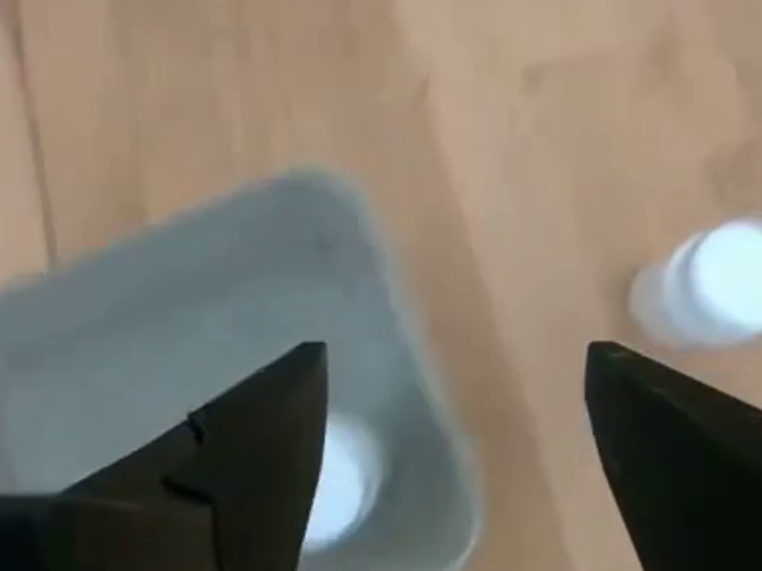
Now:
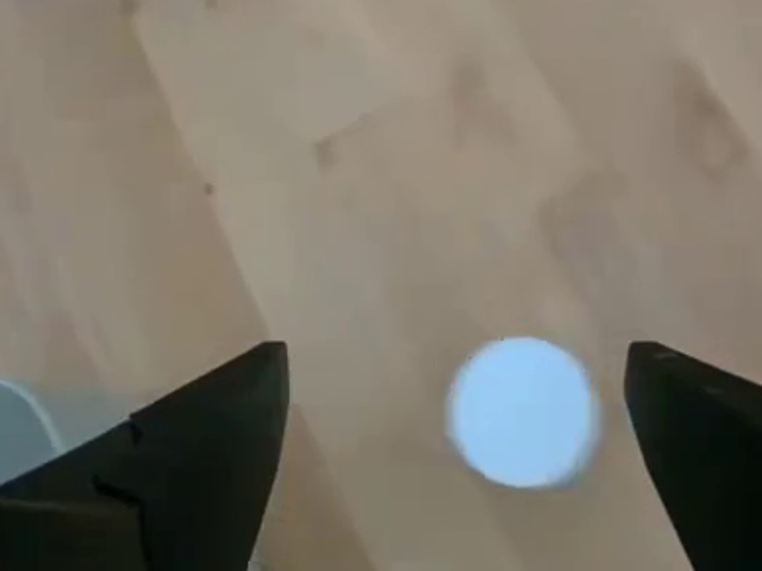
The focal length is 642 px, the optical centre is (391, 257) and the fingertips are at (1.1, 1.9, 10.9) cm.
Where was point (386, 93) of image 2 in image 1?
[592, 42]
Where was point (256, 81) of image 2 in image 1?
[481, 8]
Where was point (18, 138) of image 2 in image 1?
[249, 10]
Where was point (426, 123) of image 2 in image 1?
[622, 73]
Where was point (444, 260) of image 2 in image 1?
[621, 187]
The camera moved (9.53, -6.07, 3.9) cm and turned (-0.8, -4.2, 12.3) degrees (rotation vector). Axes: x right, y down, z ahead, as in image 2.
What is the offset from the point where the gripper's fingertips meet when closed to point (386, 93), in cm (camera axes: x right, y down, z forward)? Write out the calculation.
Match in image 1: (592, 42)
Lens distortion: small
Corrected for the turn = (592, 42) rotated by (0.8, 4.2, -12.3) degrees = (592, -17)
Disparity in x = 592 - 386 = 206 px
Pixels from centre = 592 - 391 = 201 px
Depth = (focal length × move right - pixels from centre × move ahead) / disparity = (642 × 9.53 - 201 × 3.9) / 206 = (6118.26 - 783.9) / 206 = 5334.36 / 206 = 25.9 cm
Right of the camera = (x - centre x) × depth / focal length = (386 - 391) × 25.9 / 642 = -0.2 cm
Down from the camera = (y - centre y) × depth / focal length = (93 - 257) × 25.9 / 642 = -6.6 cm
From the fingertips = (right, down, depth) - fingertips = (-0.2, -6.6, 25.9) - (1.1, 1.9, 10.9) = (-1.3, -8.5, 15.0) cm
Between the fingers? no
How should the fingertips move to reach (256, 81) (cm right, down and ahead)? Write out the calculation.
Match in image 1: (481, 8)
Lens distortion: small
Corrected for the turn = (481, 8) rotated by (0.8, 4.2, -12.3) degrees = (473, -24)
Disparity in x = 473 - 256 = 217 px
Pixels from centre = 473 - 391 = 82 px
Depth = (focal length × move right - pixels from centre × move ahead) / disparity = (642 × 9.53 - 82 × 3.9) / 217 = (6118.26 - 319.8) / 217 = 5798.46 / 217 = 26.7 cm
Right of the camera = (x - centre x) × depth / focal length = (256 - 391) × 26.7 / 642 = -5.6 cm
Down from the camera = (y - centre y) × depth / focal length = (81 - 257) × 26.7 / 642 = -7.3 cm
From the fingertips = (right, down, depth) - fingertips = (-5.6, -7.3, 26.7) - (1.1, 1.9, 10.9) = (-6.7, -9.2, 15.8) cm
Between the fingers? no
